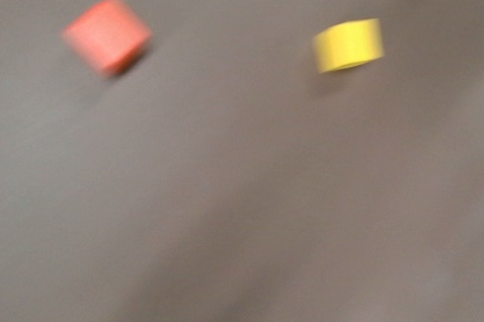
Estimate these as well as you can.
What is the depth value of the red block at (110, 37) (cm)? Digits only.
39.7
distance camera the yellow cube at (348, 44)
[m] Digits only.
0.496
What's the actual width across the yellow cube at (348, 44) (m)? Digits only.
0.053
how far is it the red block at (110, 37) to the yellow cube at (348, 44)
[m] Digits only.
0.276
